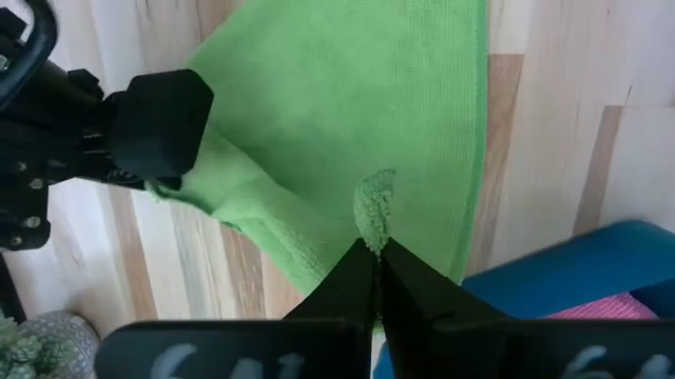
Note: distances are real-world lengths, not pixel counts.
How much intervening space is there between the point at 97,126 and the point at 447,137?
205 millimetres

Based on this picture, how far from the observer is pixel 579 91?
0.606ft

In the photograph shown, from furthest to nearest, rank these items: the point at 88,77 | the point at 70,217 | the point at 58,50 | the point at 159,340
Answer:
the point at 70,217 > the point at 58,50 > the point at 88,77 > the point at 159,340

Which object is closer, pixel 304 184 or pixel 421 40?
pixel 421 40

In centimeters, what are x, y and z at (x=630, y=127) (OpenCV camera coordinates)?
(15.7, -3.5, 18.3)

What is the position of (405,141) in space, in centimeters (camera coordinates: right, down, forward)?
(4.1, -3.3, 21.7)

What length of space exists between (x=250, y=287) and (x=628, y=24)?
0.313 metres

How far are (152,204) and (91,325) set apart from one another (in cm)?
21.6

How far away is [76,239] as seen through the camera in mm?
358

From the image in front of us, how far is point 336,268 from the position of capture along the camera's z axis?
8.1 centimetres

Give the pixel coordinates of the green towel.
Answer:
[374, 212]

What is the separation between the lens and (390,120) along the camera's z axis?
0.215m

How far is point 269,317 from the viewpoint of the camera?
1.018ft

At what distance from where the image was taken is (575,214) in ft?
0.673

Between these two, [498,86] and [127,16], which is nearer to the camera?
[498,86]

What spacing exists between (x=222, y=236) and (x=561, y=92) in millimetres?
267

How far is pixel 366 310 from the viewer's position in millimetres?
64

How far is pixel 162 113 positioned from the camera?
174 millimetres
